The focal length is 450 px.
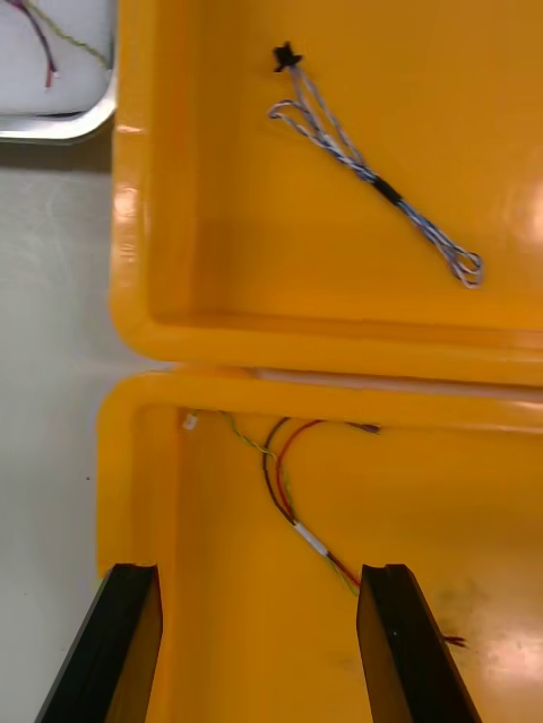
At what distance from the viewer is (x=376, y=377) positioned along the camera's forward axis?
0.606 feet

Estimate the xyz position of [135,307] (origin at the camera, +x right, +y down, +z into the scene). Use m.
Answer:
(-0.053, -0.022, 0.187)

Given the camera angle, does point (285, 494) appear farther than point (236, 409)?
Yes

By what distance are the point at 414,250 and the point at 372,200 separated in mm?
34

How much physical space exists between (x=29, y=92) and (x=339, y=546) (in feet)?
1.014

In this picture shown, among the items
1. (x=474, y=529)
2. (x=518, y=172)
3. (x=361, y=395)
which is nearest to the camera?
(x=361, y=395)

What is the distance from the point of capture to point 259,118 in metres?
0.233

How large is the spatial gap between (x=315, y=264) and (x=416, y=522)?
0.155 meters

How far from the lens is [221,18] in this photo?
9.01 inches

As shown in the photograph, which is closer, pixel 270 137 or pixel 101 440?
pixel 101 440

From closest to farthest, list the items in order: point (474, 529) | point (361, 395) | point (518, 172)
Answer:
point (361, 395)
point (518, 172)
point (474, 529)

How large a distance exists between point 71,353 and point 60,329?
0.049 ft

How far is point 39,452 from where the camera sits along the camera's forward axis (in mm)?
266

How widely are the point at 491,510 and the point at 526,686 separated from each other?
10.9 centimetres

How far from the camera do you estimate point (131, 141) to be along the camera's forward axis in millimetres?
180

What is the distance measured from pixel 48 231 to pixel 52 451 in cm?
12.8

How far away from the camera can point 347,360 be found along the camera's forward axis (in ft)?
0.598

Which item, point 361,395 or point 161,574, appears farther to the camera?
point 161,574

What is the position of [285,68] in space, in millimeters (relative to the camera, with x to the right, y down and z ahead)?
(12, -151, 228)

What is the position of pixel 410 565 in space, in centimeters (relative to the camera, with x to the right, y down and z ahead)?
(8.5, 11.7, 25.5)

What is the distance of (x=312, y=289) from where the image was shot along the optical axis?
243 millimetres

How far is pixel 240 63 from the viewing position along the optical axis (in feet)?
0.757

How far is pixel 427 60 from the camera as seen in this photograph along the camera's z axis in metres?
0.222
